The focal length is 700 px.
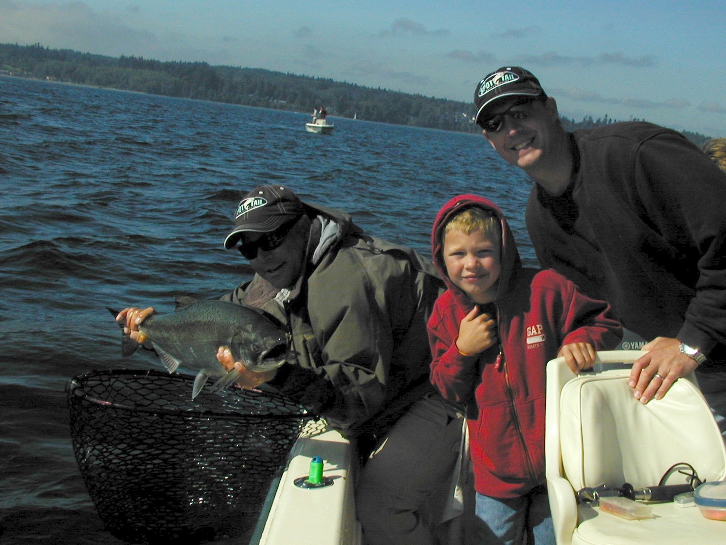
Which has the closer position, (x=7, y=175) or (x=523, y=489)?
(x=523, y=489)

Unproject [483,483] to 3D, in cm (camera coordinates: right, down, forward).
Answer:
(57, 101, 334)

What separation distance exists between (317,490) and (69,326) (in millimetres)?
6008

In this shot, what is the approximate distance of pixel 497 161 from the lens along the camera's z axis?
6500 centimetres

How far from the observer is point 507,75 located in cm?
326

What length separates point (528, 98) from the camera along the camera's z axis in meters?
3.24

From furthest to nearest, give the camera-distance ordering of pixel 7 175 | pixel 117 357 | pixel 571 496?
pixel 7 175 > pixel 117 357 > pixel 571 496

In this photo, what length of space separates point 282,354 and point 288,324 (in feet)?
1.81

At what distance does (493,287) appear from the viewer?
10.8 ft

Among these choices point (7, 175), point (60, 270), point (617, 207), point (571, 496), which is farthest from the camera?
point (7, 175)

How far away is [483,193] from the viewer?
2830cm

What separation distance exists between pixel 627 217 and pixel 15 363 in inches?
247

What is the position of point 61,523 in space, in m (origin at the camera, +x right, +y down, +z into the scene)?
(-2.08, 1.73, 4.82)

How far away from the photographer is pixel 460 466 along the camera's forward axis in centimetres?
356

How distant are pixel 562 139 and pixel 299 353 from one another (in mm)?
1738

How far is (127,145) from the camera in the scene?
28203 millimetres

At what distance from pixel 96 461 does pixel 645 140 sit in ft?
10.8

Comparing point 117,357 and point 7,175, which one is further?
point 7,175

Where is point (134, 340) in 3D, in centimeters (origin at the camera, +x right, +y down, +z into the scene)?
(-132, 39, 403)

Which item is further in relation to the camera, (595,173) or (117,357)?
(117,357)

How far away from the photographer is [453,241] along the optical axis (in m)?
3.24

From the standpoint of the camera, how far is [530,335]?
322cm

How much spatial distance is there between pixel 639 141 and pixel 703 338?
861 mm
